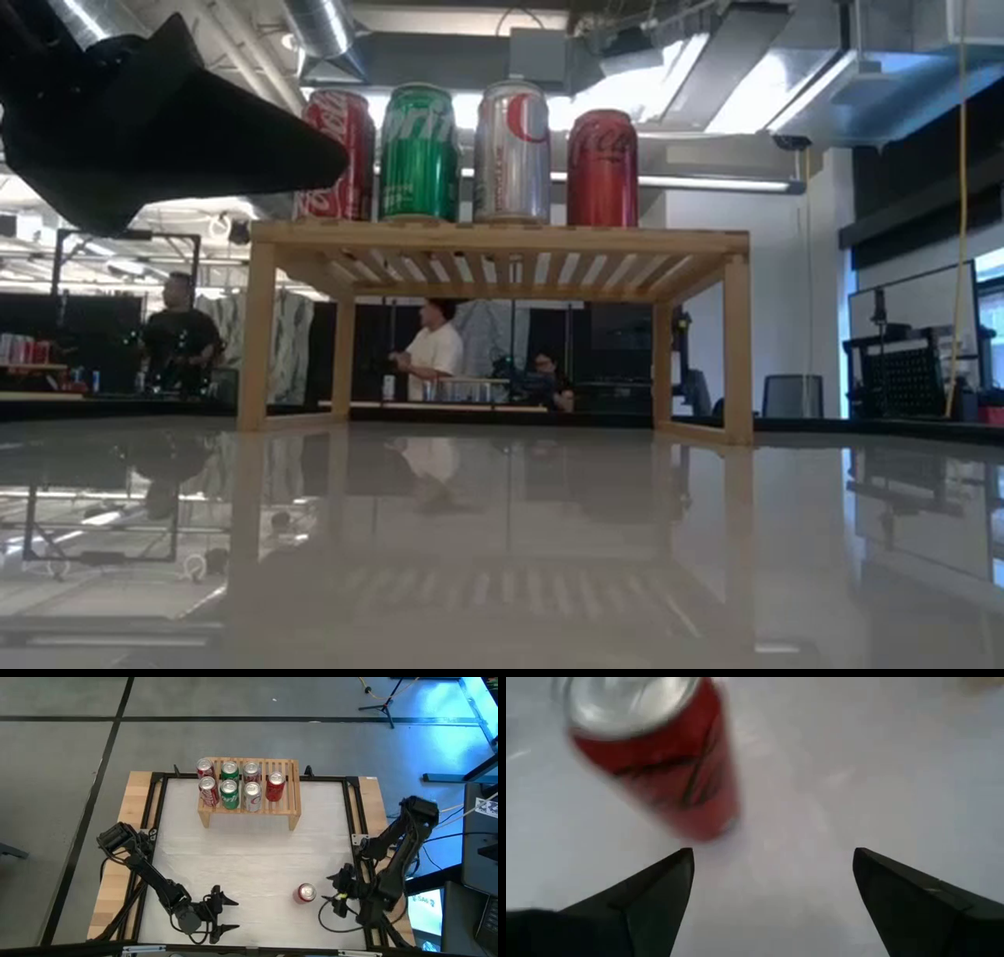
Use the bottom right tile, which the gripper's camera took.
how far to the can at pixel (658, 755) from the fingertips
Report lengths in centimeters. 6.4 centimeters
